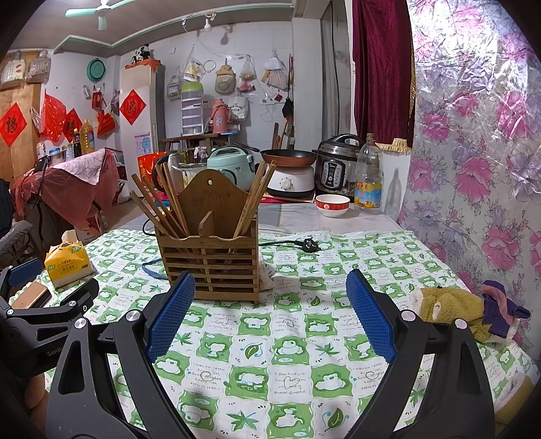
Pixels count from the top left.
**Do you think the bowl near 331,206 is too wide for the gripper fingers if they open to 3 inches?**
Yes.

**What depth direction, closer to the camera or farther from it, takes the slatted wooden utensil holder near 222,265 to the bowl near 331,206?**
Farther.

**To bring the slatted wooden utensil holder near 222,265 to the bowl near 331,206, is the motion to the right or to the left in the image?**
Right.

